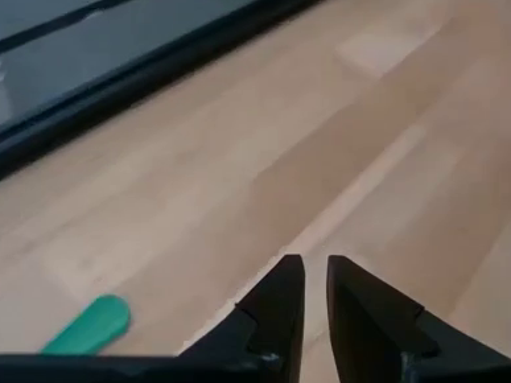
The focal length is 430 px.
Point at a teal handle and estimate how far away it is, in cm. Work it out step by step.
Location: (101, 324)
Edges: (75, 318), (102, 347)
Apparent size = √((102 - 75)² + (347 - 318)²) = 40 px
Physical size ≈ 2.0 cm
Distance = focal length · physical size / apparent size = 430 · 2.0 / 40 = 21.5 cm
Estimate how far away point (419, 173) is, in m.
0.299
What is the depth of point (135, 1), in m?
1.822
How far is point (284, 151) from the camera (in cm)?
29.2
